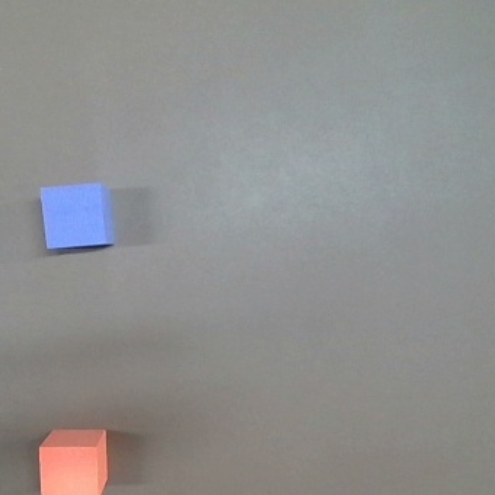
> Picture-wise, is the orange block at (73, 454) up or down from the blue block at (76, 210)?
down
> Is the blue block at (76, 210) too wide to fit in the gripper, which opens to 90 millimetres?
No.
